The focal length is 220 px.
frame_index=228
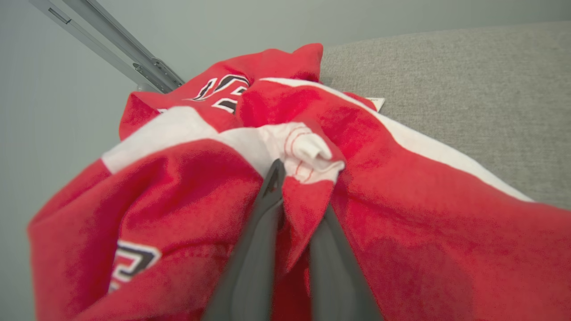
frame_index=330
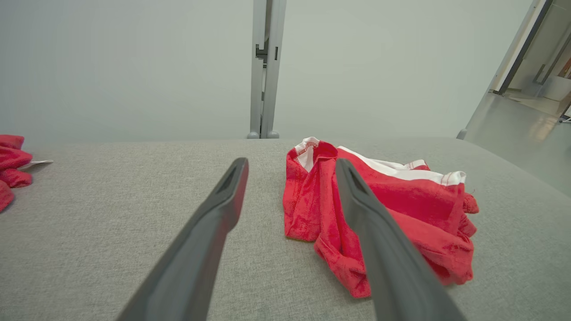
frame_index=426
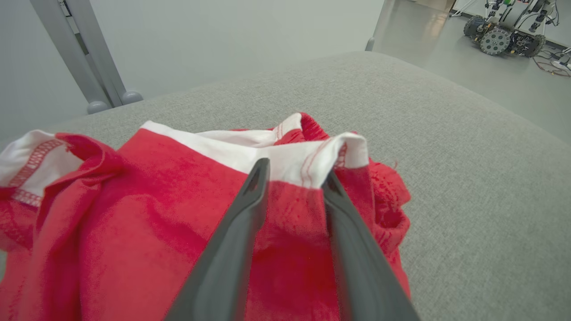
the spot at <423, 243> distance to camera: 15.4 centimetres
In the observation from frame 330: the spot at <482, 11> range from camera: 70.6 centimetres
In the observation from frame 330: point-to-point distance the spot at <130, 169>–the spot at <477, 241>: 45.5 centimetres
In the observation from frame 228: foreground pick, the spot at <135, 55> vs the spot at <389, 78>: the spot at <389, 78>
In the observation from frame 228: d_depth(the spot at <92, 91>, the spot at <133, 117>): 32.5 centimetres
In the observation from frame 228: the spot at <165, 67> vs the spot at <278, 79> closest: the spot at <278, 79>
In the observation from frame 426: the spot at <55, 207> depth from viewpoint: 9.4 centimetres
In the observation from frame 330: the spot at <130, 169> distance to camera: 29.1 centimetres
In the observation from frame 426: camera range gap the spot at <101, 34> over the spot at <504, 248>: 23.6 centimetres
